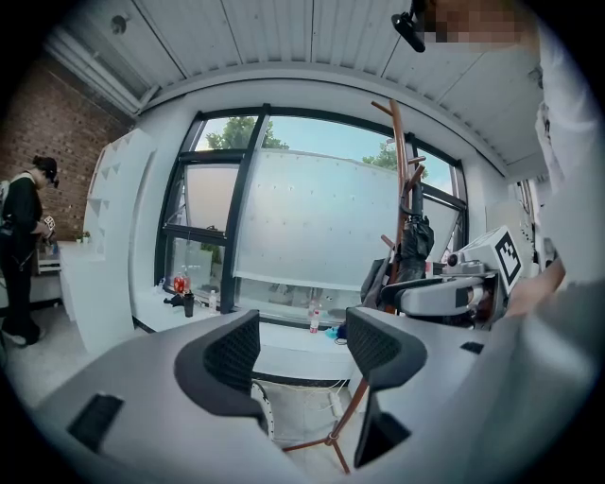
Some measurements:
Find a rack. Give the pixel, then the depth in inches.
(402, 165), 13.7 in
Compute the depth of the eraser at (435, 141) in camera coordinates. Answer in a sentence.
The camera can't see the eraser from here.
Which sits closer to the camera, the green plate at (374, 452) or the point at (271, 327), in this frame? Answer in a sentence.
I can't tell, because I don't see any green plate.
